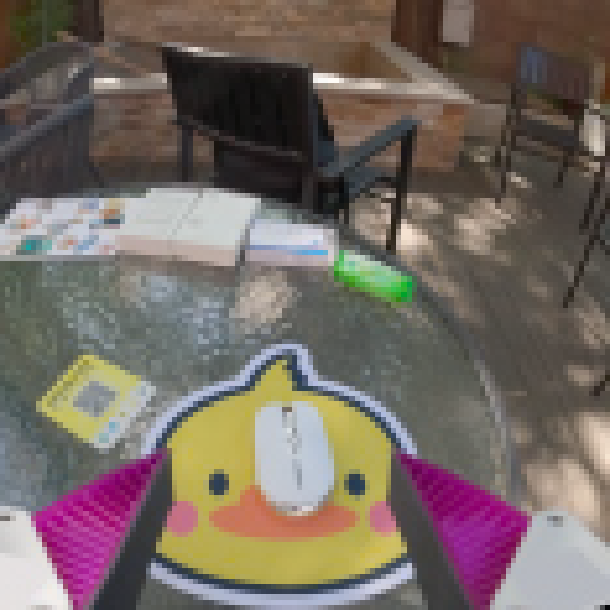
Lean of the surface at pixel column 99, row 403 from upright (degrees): 90
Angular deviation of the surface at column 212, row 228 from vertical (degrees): 88
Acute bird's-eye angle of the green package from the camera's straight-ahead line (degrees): 73
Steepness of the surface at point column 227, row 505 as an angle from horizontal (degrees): 0
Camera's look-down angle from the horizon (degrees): 42
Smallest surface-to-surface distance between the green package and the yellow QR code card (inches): 9.3
